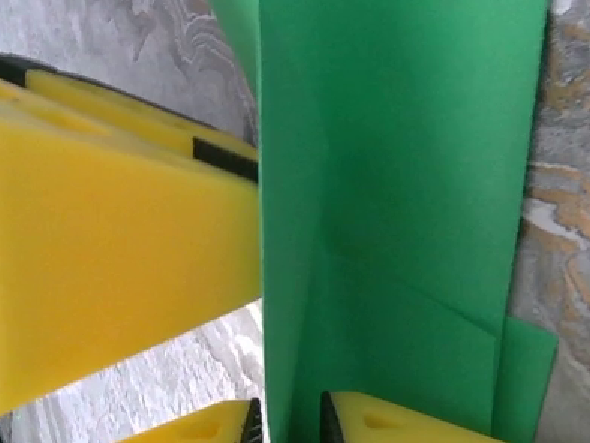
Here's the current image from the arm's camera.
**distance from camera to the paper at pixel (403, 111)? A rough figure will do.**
89 millimeters

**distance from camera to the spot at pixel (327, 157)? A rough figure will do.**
99 millimeters

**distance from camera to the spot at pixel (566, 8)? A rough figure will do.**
74 millimeters

